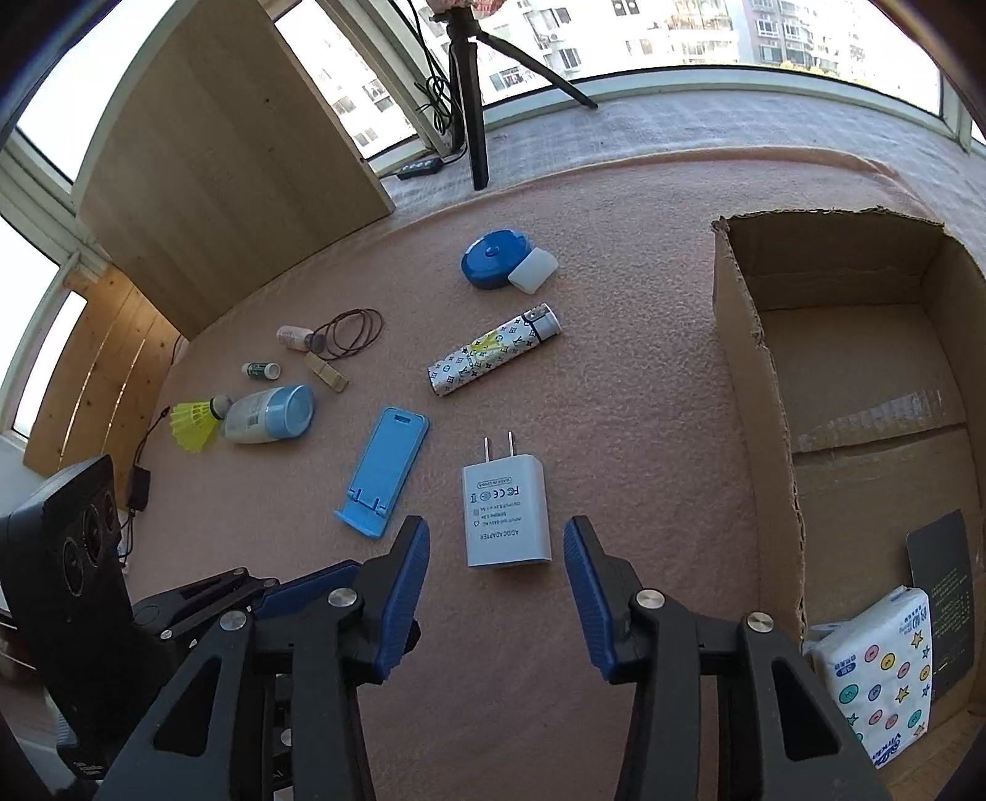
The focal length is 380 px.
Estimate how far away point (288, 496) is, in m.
0.255
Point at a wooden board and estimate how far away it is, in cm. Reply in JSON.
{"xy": [227, 161], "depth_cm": 28.3}
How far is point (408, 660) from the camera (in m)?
0.171
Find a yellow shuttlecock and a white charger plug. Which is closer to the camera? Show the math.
Yellow shuttlecock: pixel (194, 422), depth ≈ 32.4 cm
White charger plug: pixel (506, 511), depth ≈ 15.8 cm
Compare the depths: 15.8 < 32.4
Closer to the camera: white charger plug
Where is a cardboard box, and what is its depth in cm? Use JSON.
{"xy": [746, 369], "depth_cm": 12.1}
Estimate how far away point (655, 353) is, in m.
0.180
